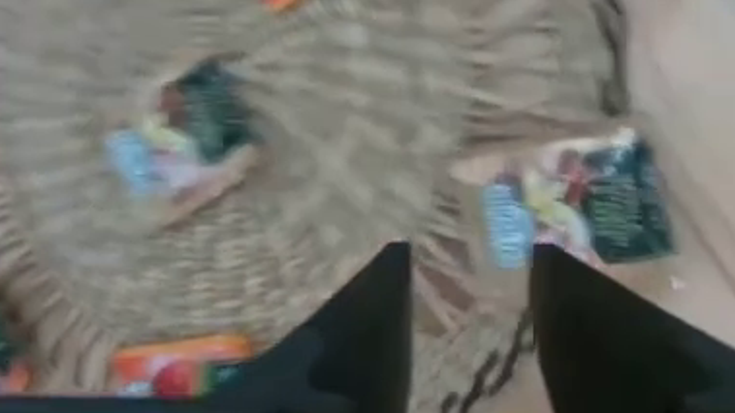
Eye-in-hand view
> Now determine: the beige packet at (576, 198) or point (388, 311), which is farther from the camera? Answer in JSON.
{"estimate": "beige packet at (576, 198)"}
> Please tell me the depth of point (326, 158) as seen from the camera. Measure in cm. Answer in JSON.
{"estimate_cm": 26.9}
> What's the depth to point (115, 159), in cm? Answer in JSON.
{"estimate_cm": 30.3}
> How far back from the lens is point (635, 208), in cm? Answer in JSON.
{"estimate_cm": 22.5}
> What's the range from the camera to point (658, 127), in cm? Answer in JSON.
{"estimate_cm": 22.8}
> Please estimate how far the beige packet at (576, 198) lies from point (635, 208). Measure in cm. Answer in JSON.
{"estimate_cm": 2.1}
